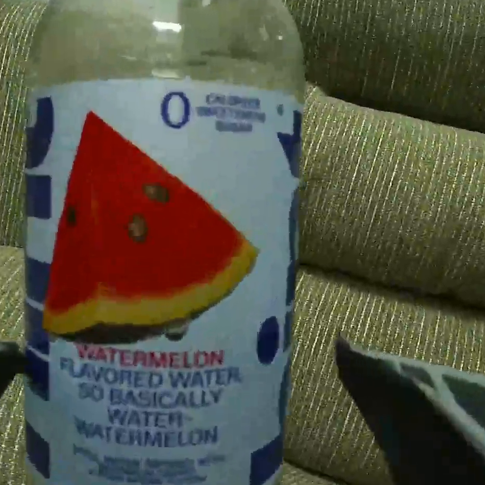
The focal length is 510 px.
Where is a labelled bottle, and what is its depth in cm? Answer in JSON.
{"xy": [166, 60], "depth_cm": 8.8}
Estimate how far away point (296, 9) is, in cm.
55.6
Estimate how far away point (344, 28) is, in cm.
54.7
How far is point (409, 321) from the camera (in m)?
0.52
